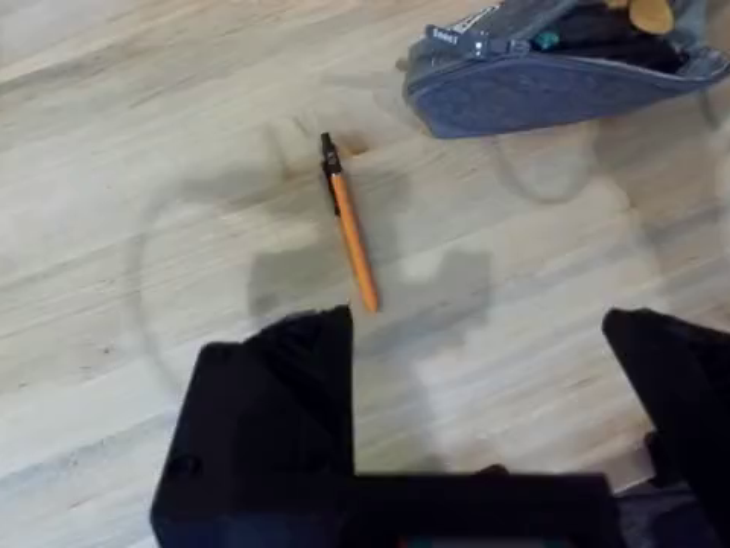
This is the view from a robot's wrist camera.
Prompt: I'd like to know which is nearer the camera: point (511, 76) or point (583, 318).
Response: point (511, 76)

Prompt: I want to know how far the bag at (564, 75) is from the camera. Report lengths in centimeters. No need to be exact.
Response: approximately 37 cm

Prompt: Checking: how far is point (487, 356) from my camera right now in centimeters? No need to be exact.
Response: approximately 47 cm

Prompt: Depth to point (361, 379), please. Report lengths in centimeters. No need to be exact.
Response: approximately 46 cm

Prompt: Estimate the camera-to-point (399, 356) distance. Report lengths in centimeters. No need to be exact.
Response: approximately 46 cm

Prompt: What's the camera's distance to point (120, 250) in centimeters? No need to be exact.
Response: approximately 42 cm

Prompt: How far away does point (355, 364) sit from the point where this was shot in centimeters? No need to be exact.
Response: approximately 45 cm

